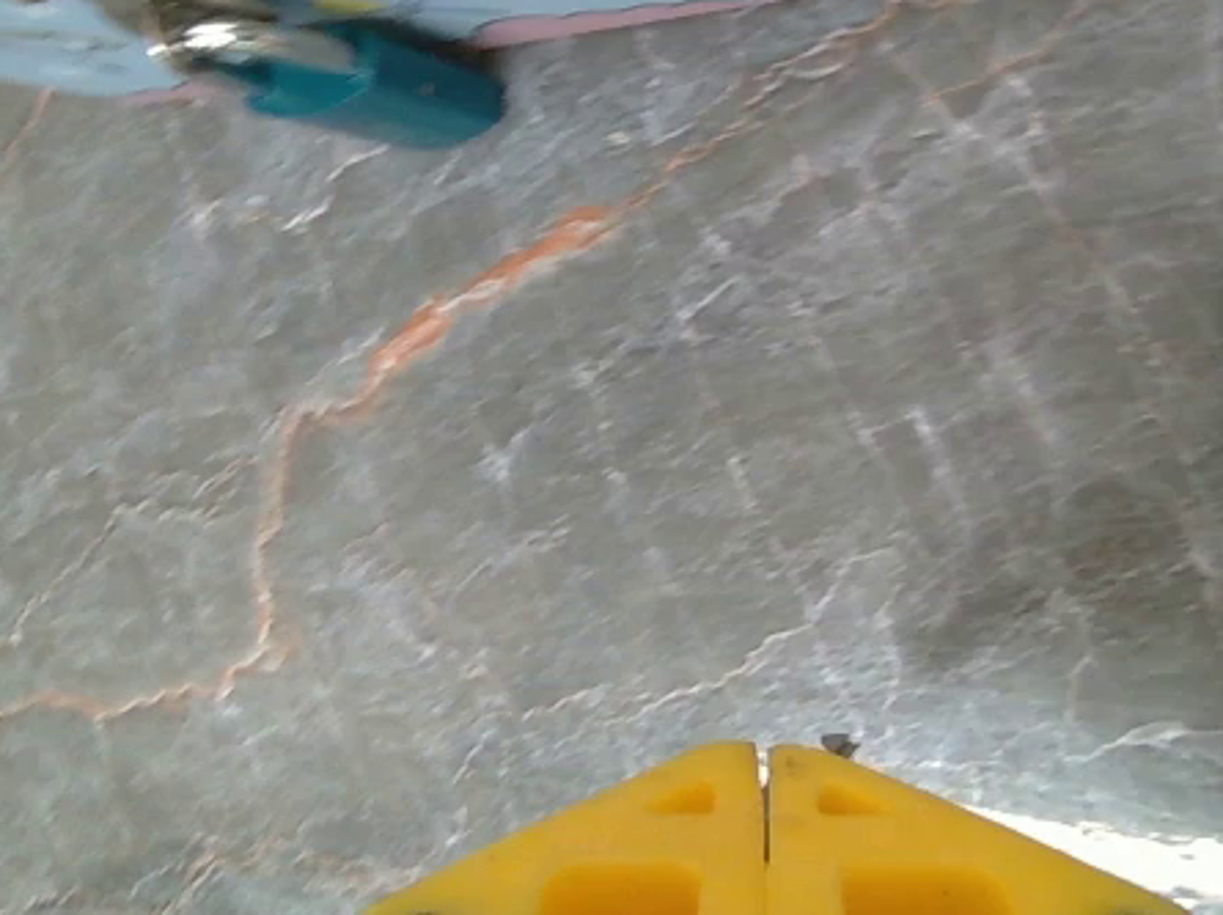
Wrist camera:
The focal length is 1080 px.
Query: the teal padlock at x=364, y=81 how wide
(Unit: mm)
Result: Looks like 14 mm.
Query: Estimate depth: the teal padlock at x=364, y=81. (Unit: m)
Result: Somewhere near 0.14 m.
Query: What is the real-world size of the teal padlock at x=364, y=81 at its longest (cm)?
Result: It comes to about 4 cm.
